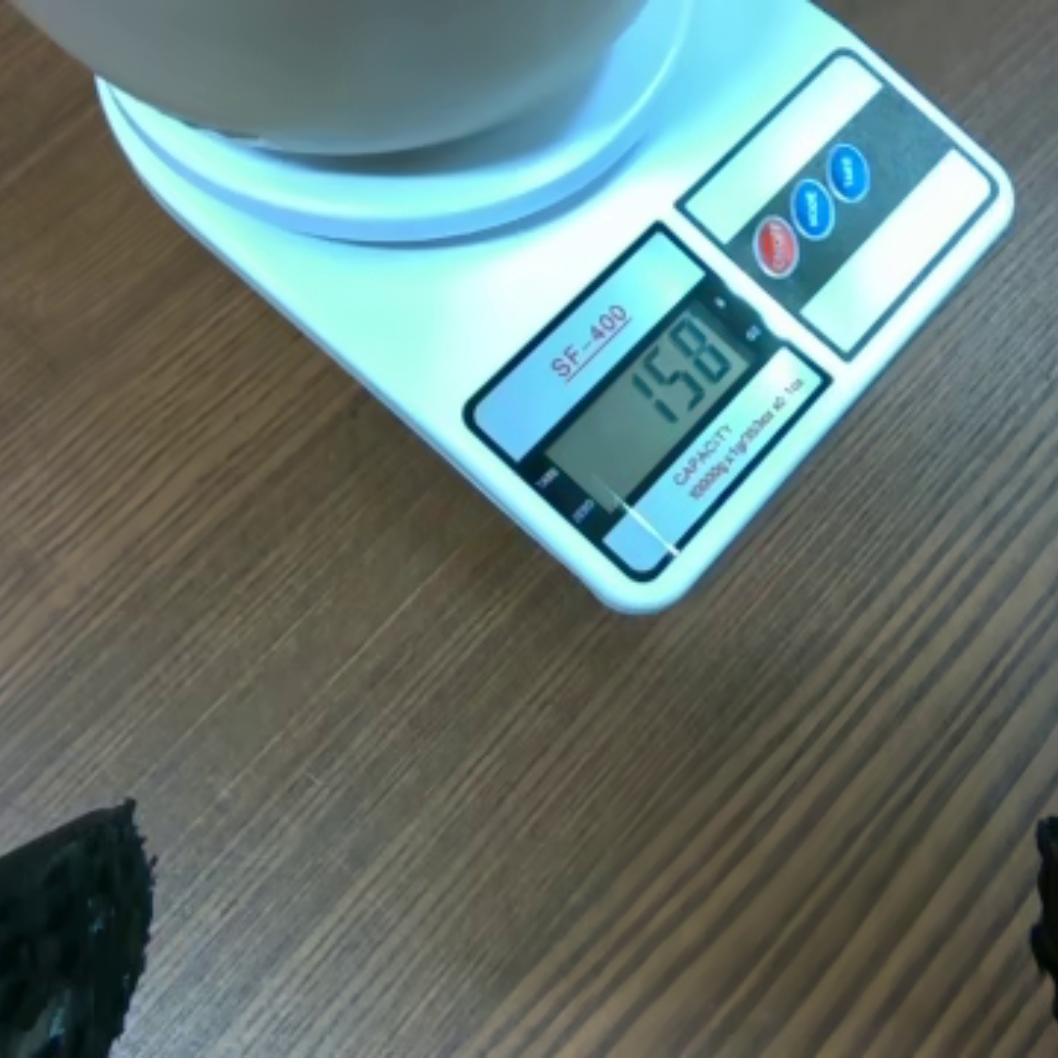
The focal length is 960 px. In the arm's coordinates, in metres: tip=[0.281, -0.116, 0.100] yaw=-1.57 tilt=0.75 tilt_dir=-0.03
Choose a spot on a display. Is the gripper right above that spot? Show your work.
Display: pixel (686, 368)
Spot straight below the gripper: (593, 842)
Error right in the picture ≈ 0.019 m
Error up in the picture ≈ 0.102 m
Picture right, in the arm's axes = (cos(yaw), sin(yaw)) = (cos(-1.57), sin(-1.57)) = (0.001, -1.000)
Picture up, in the arm's axes = (-sin(yaw), cos(yaw)) = (1.000, 0.001)
Move = error right · picture right + error up · picture up = 0.019 · (0.001, -1.000) + 0.102 · (1.000, 0.001) = (0.102, -0.019) m
Target = tip + move = (0.281, -0.116) + (0.102, -0.019) = (0.383, -0.135) m
Distance to move = √(0.102² + (-0.019)²) = 0.104 m
Lined up (within 0.02 m)? 0.104 ≥ 0.02, so no
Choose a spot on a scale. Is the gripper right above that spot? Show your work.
Scale: pixel (621, 283)
Spot straight below the gripper: (593, 842)
Error right in the picture ≈ 0.004 m
Error up in the picture ≈ 0.122 m
Picture right, in the arm's axes = (cos(yaw), sin(yaw)) = (cos(-1.57), sin(-1.57)) = (0.001, -1.000)
Picture up, in the arm's axes = (-sin(yaw), cos(yaw)) = (1.000, 0.001)
Move = error right · picture right + error up · picture up = 0.004 · (0.001, -1.000) + 0.122 · (1.000, 0.001) = (0.122, -0.004) m
Target = tip + move = (0.281, -0.116) + (0.122, -0.004) = (0.403, -0.120) m
Distance to move = √(0.122² + (-0.004)²) = 0.122 m
Lined up (within 0.02 m)? 0.122 ≥ 0.02, so no
